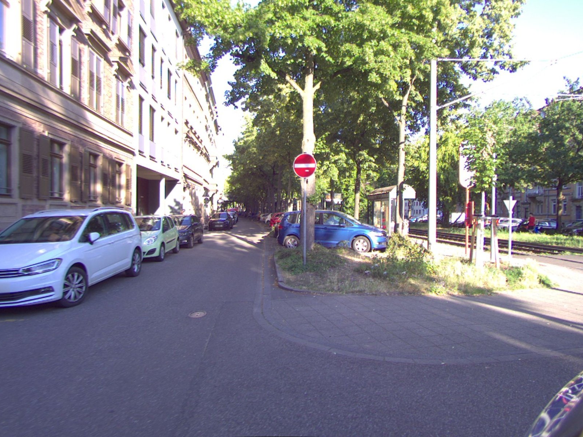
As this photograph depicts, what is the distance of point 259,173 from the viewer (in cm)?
4191

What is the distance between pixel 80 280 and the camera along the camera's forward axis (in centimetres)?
608

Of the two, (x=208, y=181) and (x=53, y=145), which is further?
(x=208, y=181)

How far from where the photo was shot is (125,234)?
8.14 m

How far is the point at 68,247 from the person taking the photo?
6.03m

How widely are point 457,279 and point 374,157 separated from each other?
42.5ft

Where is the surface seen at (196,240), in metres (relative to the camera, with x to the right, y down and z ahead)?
(-5.16, 1.15, 19.39)

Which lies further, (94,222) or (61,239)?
(94,222)

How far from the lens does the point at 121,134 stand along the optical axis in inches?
705

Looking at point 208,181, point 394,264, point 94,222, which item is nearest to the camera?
point 94,222

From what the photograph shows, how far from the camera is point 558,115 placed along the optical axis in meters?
28.4

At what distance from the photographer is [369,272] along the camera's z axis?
8.35 metres

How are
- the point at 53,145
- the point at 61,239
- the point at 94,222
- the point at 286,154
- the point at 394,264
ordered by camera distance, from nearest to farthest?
the point at 61,239
the point at 94,222
the point at 394,264
the point at 53,145
the point at 286,154

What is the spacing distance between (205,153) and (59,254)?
40.1 metres

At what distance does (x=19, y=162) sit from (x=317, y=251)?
9005 millimetres

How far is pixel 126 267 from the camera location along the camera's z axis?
8.19 meters

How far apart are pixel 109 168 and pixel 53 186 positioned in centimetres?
430

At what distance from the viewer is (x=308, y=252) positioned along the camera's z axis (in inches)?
397

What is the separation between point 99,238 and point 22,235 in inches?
49.1

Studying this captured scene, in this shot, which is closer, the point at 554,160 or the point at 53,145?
the point at 53,145

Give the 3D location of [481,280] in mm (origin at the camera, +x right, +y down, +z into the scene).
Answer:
(4178, 1308, 8153)

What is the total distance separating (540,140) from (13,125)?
34.2m

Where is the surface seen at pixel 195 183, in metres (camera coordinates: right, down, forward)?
(-10.27, -3.57, 38.13)
